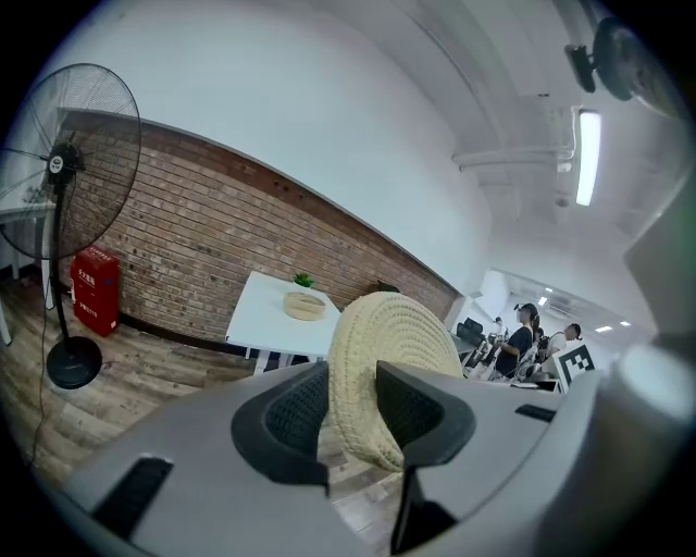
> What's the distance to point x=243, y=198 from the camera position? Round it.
Looks like 0.9 metres.
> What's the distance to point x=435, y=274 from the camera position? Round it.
Looks like 2.2 metres.
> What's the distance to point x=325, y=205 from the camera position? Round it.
Looks like 1.2 metres.
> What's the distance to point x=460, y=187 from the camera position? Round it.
Looks like 1.7 metres.
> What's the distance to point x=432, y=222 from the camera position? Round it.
Looks like 1.6 metres.
